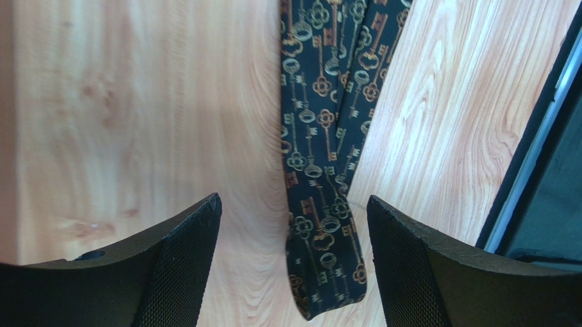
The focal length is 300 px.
- distance camera to point (x=90, y=121): 17.1 cm.
- farther target (point (x=352, y=239), point (x=244, y=293)): Point (x=244, y=293).
- depth at the black base rail at pixel (x=546, y=170): 21.7 cm.
- point (x=49, y=99) → the black base rail at pixel (x=546, y=170) length: 33.2 cm.
- depth to point (x=539, y=19): 18.0 cm.
- point (x=49, y=99) distance from lens: 16.4 cm.
- camera range to point (x=528, y=140): 20.9 cm.
